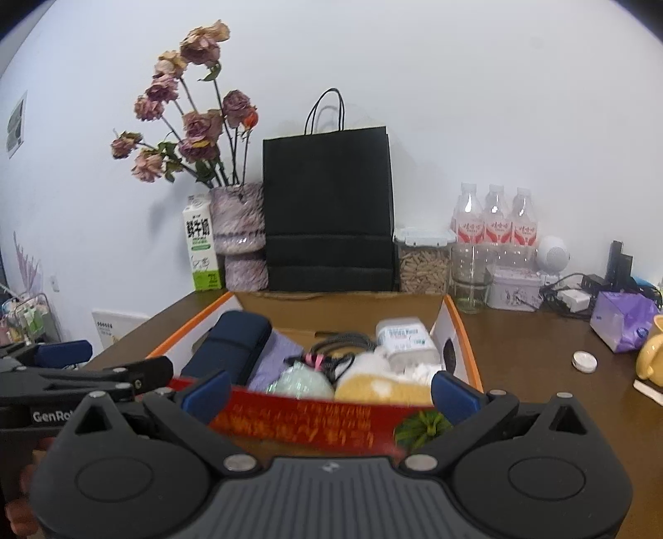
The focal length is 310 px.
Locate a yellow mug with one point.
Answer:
[651, 357]

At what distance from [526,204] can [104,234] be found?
128.7cm

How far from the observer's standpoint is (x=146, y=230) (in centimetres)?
82.9

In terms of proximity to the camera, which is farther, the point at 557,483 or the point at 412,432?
the point at 412,432

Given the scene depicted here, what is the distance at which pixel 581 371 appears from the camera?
1.021ft

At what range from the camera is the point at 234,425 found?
26.7cm

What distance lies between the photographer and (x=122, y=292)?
95.9cm

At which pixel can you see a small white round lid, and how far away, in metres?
[584, 362], 0.315 metres

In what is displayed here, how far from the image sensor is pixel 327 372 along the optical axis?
0.32 meters

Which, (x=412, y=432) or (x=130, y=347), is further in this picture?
(x=130, y=347)

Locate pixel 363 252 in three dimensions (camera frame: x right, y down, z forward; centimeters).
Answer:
(5.8, -8.8, 56.9)

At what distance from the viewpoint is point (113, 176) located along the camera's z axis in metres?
0.79

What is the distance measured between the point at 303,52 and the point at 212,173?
0.35 meters

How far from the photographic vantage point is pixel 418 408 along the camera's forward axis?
21.5 cm

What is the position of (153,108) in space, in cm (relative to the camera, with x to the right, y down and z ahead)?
(-37.3, -39.9, 46.9)

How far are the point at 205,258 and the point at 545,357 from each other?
0.71 meters

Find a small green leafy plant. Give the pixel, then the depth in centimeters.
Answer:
[423, 427], 22.2 centimeters

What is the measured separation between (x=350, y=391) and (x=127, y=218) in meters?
0.97

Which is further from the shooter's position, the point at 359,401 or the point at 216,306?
the point at 216,306

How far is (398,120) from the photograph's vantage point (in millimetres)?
557
